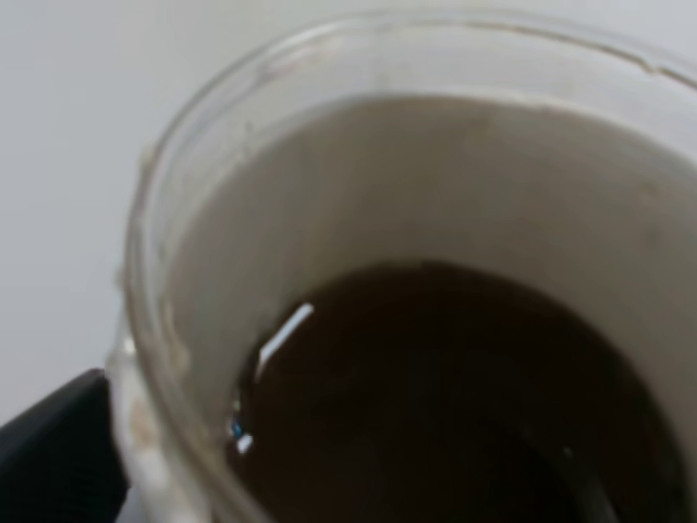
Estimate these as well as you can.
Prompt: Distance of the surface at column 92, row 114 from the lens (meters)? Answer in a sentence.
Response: The depth of the surface at column 92, row 114 is 0.203 m.

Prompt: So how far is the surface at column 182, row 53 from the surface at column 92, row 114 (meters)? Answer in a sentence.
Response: The actual distance between the surface at column 182, row 53 and the surface at column 92, row 114 is close to 0.041 m.

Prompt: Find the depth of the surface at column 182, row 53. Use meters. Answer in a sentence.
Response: From where the picture was taken, the surface at column 182, row 53 is about 0.226 m away.

